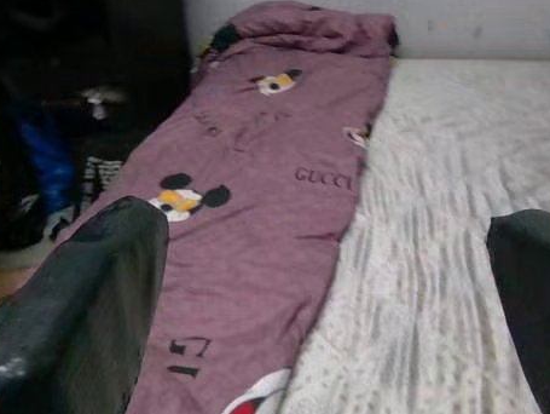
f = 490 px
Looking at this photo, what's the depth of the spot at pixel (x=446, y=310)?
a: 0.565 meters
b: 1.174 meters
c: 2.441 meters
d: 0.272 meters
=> a: 0.565 meters
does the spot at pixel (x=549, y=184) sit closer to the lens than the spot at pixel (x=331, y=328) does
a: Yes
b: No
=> b: No
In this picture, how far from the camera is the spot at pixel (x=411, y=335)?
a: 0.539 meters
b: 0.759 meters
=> a: 0.539 meters
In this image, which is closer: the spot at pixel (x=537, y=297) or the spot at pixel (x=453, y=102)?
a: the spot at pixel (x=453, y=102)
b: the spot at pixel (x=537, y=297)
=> b: the spot at pixel (x=537, y=297)
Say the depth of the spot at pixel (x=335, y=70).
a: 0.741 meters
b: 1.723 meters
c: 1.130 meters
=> c: 1.130 meters
